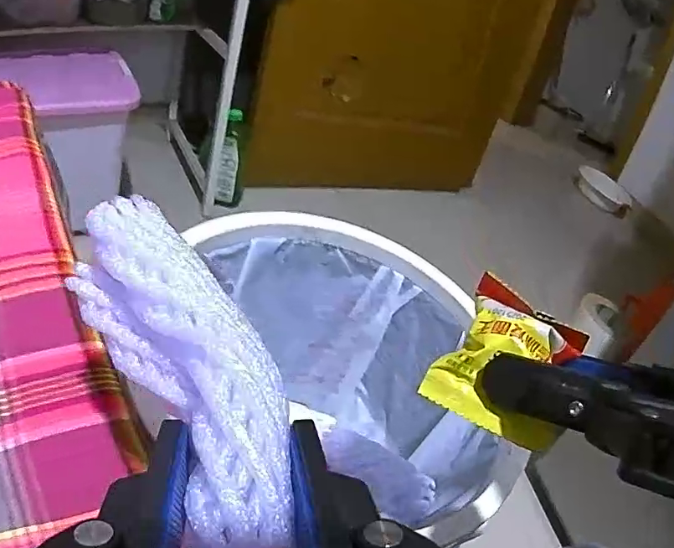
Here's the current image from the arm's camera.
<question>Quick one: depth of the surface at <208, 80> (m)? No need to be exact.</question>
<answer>Around 1.16 m.</answer>
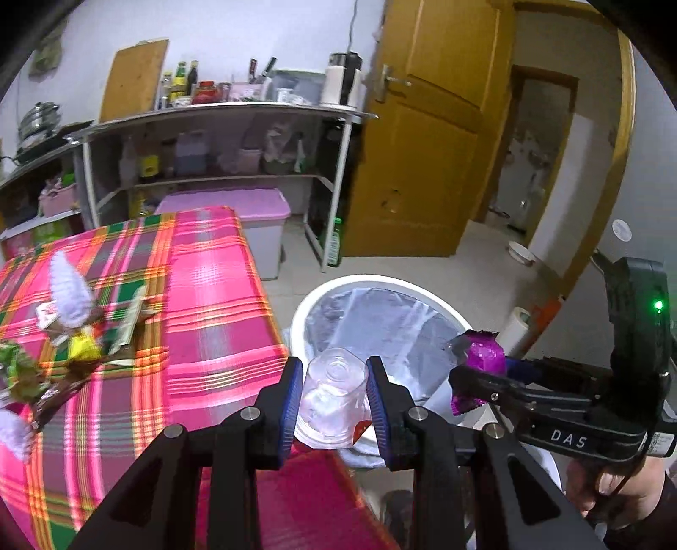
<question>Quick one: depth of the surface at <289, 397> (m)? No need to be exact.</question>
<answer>Around 0.09 m.</answer>
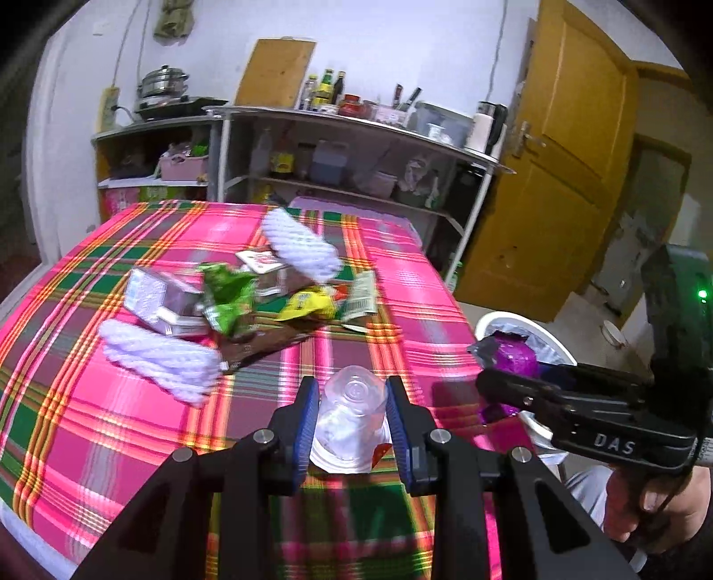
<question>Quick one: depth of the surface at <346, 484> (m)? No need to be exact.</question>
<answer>Around 0.14 m.</answer>
